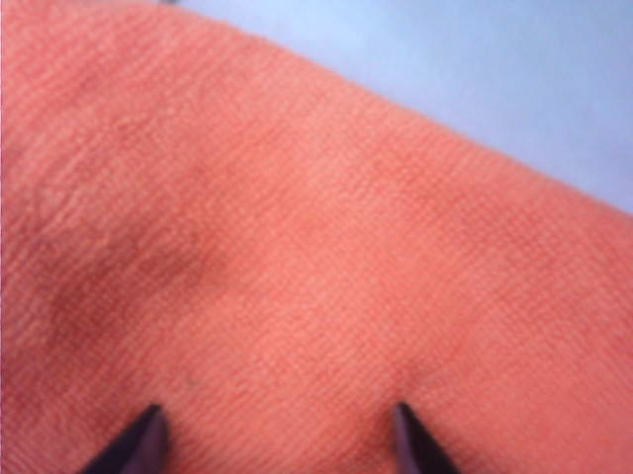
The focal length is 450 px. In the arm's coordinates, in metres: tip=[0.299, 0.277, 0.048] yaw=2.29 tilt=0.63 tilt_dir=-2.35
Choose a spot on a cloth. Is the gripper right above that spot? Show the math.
Cloth: at (296, 248)
Going straight down, the gripper lands at: (283, 404)
Offset right in the picture ~ 0.003 m
Offset up in the picture ~ 0.035 m
Picture right, in the arm's axes = (cos(yaw), sin(yaw)) = (cos(2.29), sin(2.29)) = (-0.659, 0.752)
Picture up, in the arm's axes = (-sin(yaw), cos(yaw)) = (-0.752, -0.659)
Move = offset right * picture right + offset up * picture up = 0.003 * (-0.659, 0.752) + 0.035 * (-0.752, -0.659) = (-0.028, -0.021) m
Target = tip + move = (0.299, 0.277) + (-0.028, -0.021) = (0.271, 0.256) m
Distance to move = sqrt((-0.028)**2 + (-0.021)**2) = 0.035 m
Lined up (within 0.02 m)? 0.035 >= 0.02, so no
